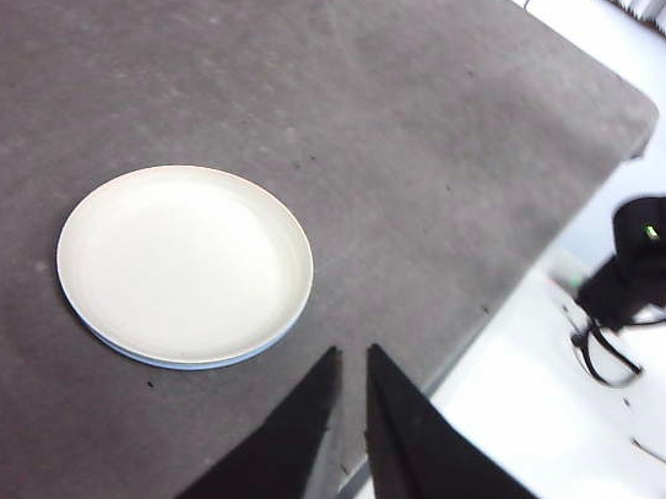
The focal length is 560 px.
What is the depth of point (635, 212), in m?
0.511
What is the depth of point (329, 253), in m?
0.549
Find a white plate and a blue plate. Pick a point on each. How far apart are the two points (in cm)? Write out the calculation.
White plate: pixel (184, 262), depth ≈ 49.4 cm
Blue plate: pixel (188, 363), depth ≈ 43.0 cm
Offset in the image plane ≈ 7.7 cm
Depth offset = 49.4 - 43.0 = 6.4 cm
Total distance = √(offset in the image plane² + depth offset²) = √(7.7² + 6.4²) = 10.0 cm
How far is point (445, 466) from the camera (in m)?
0.076
